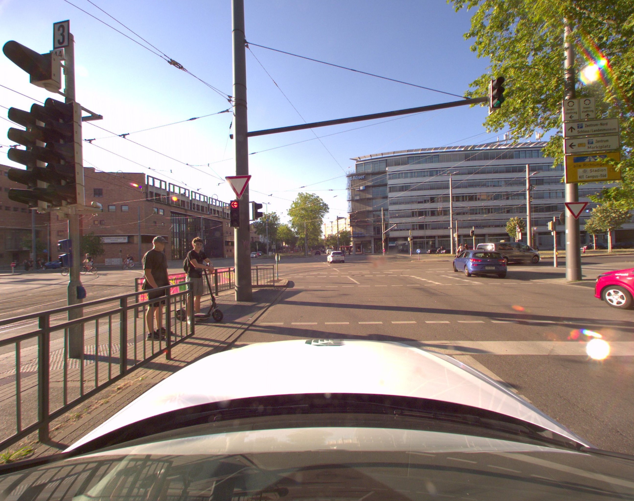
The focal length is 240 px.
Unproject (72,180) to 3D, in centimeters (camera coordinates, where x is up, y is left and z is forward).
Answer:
(94, 346, 329)

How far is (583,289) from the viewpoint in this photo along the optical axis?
8502mm

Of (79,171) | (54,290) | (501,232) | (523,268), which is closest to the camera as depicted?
(79,171)

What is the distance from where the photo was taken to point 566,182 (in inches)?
398

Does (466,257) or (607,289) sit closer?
(607,289)

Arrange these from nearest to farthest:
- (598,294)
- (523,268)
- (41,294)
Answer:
(598,294), (41,294), (523,268)

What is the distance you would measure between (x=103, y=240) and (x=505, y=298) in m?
69.9

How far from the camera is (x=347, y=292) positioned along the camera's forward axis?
28.0 ft

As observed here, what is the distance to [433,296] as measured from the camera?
25.5ft

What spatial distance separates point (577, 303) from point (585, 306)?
0.40 meters

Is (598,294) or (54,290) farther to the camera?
(54,290)

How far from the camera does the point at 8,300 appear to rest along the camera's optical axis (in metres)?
9.37

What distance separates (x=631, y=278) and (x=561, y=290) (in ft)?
9.44

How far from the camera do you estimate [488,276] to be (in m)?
12.7

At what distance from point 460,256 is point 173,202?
6837cm

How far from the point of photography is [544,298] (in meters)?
7.21

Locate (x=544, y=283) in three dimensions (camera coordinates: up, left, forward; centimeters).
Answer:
(-144, -938, 999)

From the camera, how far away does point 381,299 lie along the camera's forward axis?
7285 mm

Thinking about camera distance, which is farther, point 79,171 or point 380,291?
point 380,291

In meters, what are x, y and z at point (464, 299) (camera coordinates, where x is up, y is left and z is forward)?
(-1.49, -4.30, 7.12)

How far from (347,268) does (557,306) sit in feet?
44.2

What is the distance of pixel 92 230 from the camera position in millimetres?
51746

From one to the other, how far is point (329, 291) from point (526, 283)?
27.8 ft
